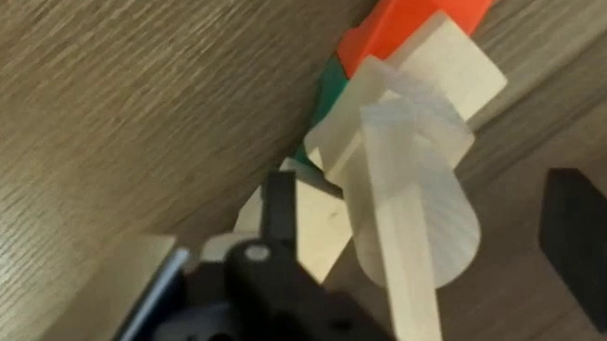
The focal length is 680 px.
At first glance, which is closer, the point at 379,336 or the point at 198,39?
the point at 379,336

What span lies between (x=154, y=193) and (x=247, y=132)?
44mm

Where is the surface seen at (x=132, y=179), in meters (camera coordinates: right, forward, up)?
(-0.066, 0.263, -0.003)

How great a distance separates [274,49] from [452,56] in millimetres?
68

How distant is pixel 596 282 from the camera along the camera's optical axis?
0.453ft

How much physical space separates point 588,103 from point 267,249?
0.189 meters

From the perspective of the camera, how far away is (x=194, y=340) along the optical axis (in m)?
0.115

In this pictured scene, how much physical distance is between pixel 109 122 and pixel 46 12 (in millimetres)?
45

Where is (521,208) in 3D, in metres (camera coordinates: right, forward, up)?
(0.091, 0.284, -0.016)

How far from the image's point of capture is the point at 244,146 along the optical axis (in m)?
0.261

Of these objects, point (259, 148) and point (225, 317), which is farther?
point (259, 148)

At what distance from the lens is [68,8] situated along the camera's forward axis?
0.232 meters

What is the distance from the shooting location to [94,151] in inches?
10.12

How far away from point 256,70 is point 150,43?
39 mm

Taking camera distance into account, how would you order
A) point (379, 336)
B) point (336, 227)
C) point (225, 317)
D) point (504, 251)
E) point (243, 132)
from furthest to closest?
point (504, 251)
point (243, 132)
point (336, 227)
point (225, 317)
point (379, 336)

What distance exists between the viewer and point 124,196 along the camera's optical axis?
266 mm

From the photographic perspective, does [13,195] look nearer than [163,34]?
No

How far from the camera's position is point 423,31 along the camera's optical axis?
21.2 cm

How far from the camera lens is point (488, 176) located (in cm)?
27.6

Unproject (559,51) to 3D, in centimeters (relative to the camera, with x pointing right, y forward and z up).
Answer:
(9.7, 25.4, 4.5)

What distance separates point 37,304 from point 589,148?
235 millimetres

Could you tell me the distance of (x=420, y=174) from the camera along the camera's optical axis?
17.4 cm

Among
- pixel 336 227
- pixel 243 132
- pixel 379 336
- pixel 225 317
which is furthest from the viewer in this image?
pixel 243 132
